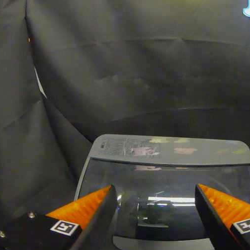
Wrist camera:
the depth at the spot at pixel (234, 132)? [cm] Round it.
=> It's about 57 cm away.
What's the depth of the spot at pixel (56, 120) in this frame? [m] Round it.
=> 0.53 m from the camera.
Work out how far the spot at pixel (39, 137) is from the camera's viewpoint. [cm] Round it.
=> 54 cm or so.
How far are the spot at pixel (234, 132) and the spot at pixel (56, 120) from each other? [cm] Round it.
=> The distance is about 70 cm.
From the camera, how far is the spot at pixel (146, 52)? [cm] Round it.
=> I'd estimate 41 cm.
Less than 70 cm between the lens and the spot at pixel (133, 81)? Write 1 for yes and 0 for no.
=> 1
